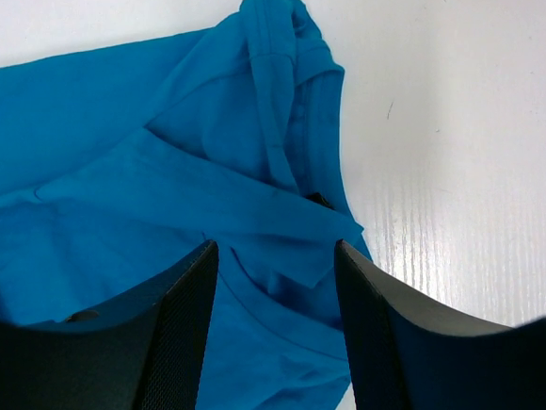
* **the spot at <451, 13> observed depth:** 226 mm.
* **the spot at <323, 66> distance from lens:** 215 mm.
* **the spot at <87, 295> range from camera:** 249 mm.
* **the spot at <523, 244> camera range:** 210 mm.
